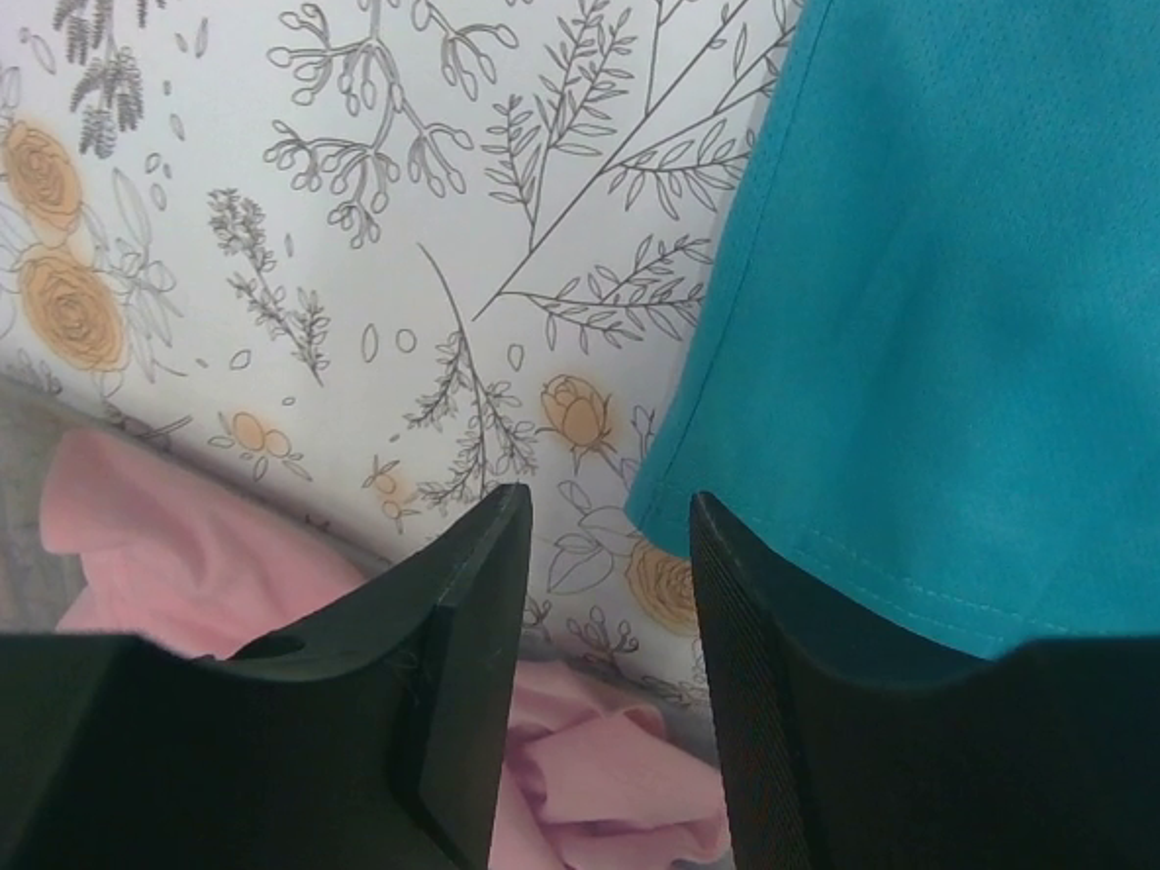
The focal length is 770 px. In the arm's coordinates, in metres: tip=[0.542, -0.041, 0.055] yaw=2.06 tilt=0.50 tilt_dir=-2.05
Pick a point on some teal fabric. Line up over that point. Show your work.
Teal fabric: at (968, 385)
Where the gripper would land: (656, 412)
Offset right in the picture ≈ 0.066 m
Offset up in the picture ≈ 0.017 m
Picture right, in the arm's axes = (cos(yaw), sin(yaw)) = (cos(2.06), sin(2.06)) = (-0.470, 0.883)
Picture up, in the arm's axes = (-sin(yaw), cos(yaw)) = (-0.883, -0.470)
Move = offset right · picture right + offset up · picture up = 0.066 · (-0.470, 0.883) + 0.017 · (-0.883, -0.470) = (-0.046, 0.050) m
Target = tip + move = (0.542, -0.041) + (-0.046, 0.050) = (0.496, 0.009) m
Length of the move = √((-0.046)² + 0.050²) = 0.068 m
Lined up before moving (within 0.02 m)? 0.068 ≥ 0.02, so no
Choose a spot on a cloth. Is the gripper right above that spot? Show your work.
Cloth: at (198, 571)
Where the gripper would land: (656, 412)
Offset right in the picture ≈ -0.127 m
Offset up in the picture ≈ -0.058 m
Picture right, in the arm's axes = (cos(yaw), sin(yaw)) = (cos(2.06), sin(2.06)) = (-0.470, 0.883)
Picture up, in the arm's axes = (-sin(yaw), cos(yaw)) = (-0.883, -0.470)
Move = offset right · picture right + offset up · picture up = -0.127 · (-0.470, 0.883) + (-0.058) · (-0.883, -0.470) = (0.111, -0.085) m
Target = tip + move = (0.542, -0.041) + (0.111, -0.085) = (0.653, -0.126) m
Length of the move = √(0.111² + (-0.085)²) = 0.140 m
Lined up (within 0.02 m)? 0.140 ≥ 0.02, so no
